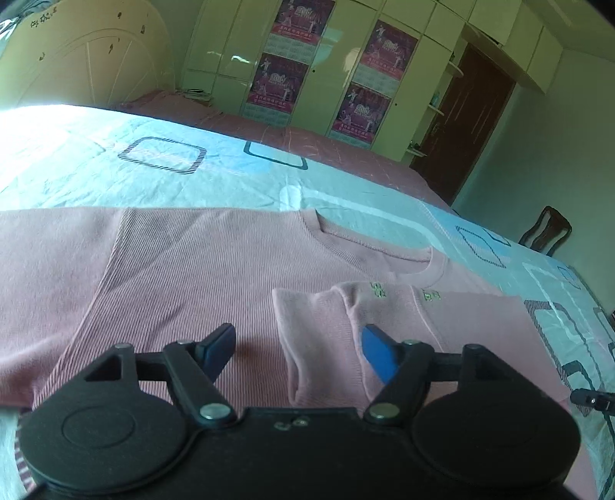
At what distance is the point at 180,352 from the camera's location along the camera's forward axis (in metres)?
0.090

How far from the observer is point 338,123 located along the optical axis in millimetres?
2279

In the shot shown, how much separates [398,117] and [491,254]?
2.225 metres

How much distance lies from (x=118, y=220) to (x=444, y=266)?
37.7cm

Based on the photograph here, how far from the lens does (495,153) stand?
2782 millimetres

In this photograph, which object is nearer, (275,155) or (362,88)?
(275,155)

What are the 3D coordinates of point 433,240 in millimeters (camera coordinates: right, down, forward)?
(211, -33, 421)

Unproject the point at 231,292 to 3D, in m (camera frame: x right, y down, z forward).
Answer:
(-0.049, 0.022, 0.198)

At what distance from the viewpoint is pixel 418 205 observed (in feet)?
1.716

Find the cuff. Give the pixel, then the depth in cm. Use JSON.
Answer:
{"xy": [311, 339], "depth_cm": 19.0}

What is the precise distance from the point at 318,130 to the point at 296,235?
7.575ft

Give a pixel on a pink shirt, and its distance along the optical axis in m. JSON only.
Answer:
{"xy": [184, 277], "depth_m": 0.193}

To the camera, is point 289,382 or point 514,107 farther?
point 514,107

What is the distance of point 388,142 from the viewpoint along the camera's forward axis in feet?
7.910

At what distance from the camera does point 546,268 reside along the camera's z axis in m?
0.619

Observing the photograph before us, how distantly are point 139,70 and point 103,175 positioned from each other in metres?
1.481

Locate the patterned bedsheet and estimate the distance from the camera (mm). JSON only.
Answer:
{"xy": [153, 180], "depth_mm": 277}

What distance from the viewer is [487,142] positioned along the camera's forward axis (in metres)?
2.832

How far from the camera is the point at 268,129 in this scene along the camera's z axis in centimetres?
169.4

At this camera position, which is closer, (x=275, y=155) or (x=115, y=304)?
(x=115, y=304)
